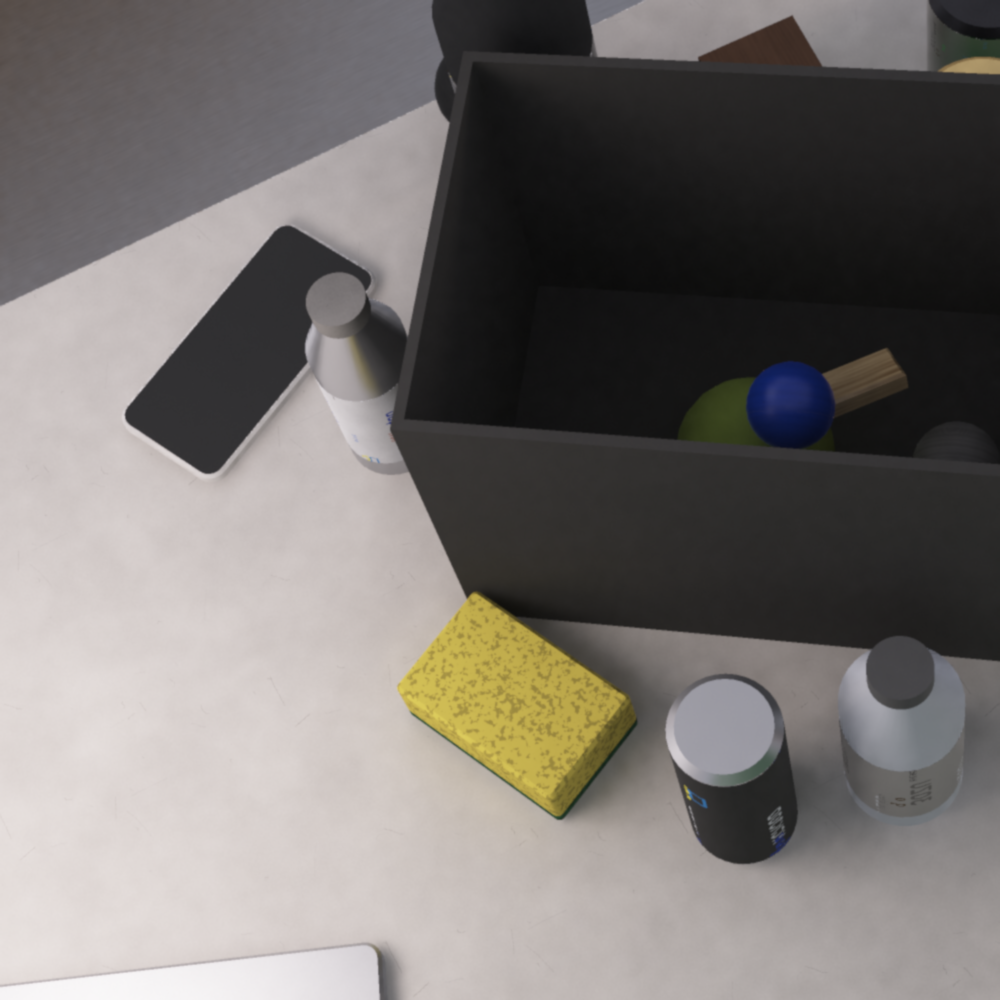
the can at (x=733, y=767) distance to camera (meters) = 1.083
camera-to-ball at (x=790, y=405) distance (meters) = 1.158
lens-to-bottle at (x=902, y=732) distance (meters) = 1.096
